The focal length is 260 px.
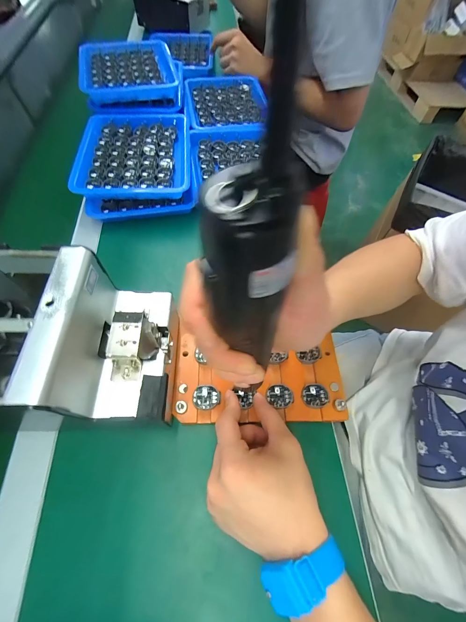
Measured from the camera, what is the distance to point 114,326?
0.750ft

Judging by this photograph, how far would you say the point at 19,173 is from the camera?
1.322 metres

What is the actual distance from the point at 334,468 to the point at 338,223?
1496 millimetres

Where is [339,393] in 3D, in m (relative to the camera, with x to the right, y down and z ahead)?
(0.118, 0.092, 0.293)

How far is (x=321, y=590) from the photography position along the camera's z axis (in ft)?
0.582

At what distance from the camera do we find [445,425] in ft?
0.896

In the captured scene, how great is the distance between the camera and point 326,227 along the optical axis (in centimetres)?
148.6

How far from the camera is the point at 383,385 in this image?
378mm

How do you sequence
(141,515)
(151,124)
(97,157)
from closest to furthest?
(141,515)
(97,157)
(151,124)

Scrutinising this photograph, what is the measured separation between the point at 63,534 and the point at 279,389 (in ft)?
0.771

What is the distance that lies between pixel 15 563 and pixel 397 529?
408 millimetres

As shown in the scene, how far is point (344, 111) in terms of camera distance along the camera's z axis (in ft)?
2.235

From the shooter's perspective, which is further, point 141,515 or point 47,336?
point 141,515

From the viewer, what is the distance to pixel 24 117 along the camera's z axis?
4.328ft

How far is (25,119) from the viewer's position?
1.325m

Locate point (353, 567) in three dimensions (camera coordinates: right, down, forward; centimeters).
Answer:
(10.2, 21.5, 22.1)

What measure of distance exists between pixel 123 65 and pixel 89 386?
64.2 centimetres

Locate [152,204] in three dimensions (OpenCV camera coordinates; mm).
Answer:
(-131, -172, 428)

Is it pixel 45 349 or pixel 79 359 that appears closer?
pixel 45 349

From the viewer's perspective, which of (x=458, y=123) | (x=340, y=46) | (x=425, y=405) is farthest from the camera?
(x=458, y=123)

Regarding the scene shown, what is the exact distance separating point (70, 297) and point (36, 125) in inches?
69.70

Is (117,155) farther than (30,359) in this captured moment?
Yes

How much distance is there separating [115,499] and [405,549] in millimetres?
339
